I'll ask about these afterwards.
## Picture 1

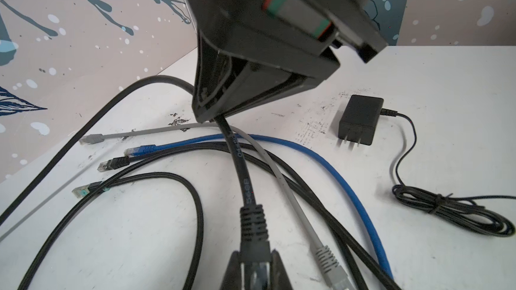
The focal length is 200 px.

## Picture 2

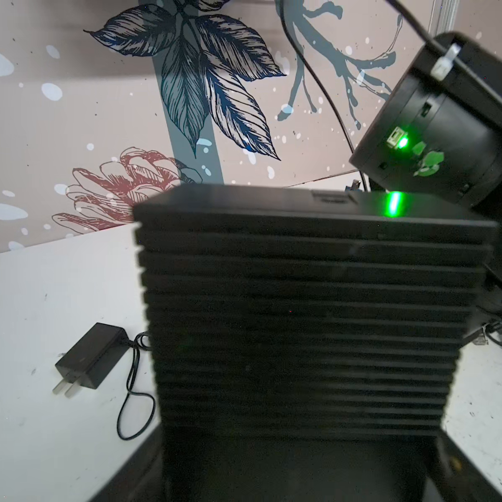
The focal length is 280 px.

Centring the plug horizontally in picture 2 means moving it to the right.
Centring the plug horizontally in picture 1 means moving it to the left.
